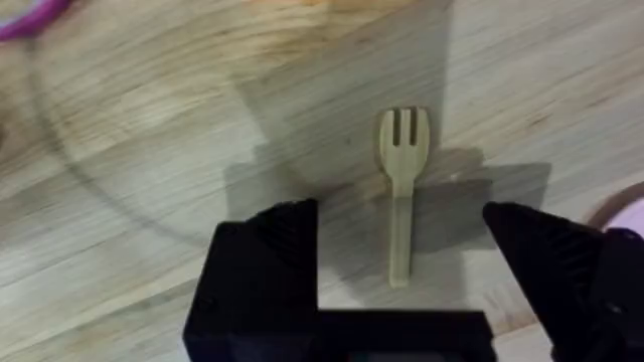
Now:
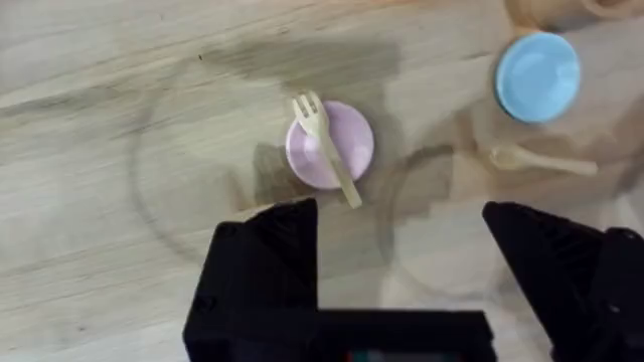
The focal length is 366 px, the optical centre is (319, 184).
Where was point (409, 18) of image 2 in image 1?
out of view
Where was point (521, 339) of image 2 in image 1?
out of view
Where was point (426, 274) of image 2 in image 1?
out of view
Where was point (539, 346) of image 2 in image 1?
out of view
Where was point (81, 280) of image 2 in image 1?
out of view
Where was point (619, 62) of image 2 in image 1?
out of view
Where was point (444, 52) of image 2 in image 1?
out of view
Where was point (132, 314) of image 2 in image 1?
out of view
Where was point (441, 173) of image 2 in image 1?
out of view
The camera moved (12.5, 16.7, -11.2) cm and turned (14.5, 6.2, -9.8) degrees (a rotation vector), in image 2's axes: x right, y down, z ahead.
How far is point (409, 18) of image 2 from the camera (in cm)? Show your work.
Same point in image 1: out of view, so can't triangulate
Depth by eye ≈ 32.2 cm
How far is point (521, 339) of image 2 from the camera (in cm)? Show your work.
Same point in image 1: out of view, so can't triangulate
Depth by eye ≈ 40.3 cm
